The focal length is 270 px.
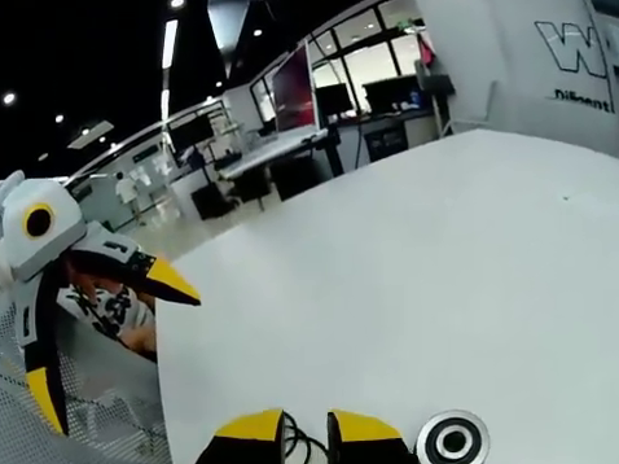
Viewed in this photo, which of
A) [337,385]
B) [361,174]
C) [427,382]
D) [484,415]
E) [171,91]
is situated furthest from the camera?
[171,91]

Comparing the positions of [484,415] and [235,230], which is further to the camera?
[235,230]

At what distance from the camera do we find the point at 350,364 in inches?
7.27

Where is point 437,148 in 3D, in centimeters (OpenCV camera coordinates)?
(36.1, -25.2, 70.7)

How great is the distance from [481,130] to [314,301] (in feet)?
3.366

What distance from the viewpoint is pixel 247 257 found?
1.332 ft

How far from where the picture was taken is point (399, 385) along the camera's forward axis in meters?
0.156

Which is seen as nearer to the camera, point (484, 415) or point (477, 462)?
point (477, 462)

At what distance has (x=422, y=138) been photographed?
7.075 ft

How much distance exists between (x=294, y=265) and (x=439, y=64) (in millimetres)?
2478

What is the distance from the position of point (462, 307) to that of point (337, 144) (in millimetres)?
638

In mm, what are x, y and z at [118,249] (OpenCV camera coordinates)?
(-157, 8, 187)

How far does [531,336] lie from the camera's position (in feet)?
0.479

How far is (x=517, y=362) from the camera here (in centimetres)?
13.4

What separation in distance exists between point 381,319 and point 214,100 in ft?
17.570

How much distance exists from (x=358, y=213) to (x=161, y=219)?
449.9 cm

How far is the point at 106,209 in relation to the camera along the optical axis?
4.161 metres

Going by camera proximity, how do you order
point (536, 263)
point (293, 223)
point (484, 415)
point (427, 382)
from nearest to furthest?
point (484, 415) → point (427, 382) → point (536, 263) → point (293, 223)

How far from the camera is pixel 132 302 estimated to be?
25.45 inches

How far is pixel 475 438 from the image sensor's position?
0.090 metres

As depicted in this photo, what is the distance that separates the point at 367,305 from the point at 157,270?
0.597 feet

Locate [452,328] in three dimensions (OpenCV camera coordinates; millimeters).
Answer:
(112, 71, 183)

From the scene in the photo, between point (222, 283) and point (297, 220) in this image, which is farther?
point (297, 220)
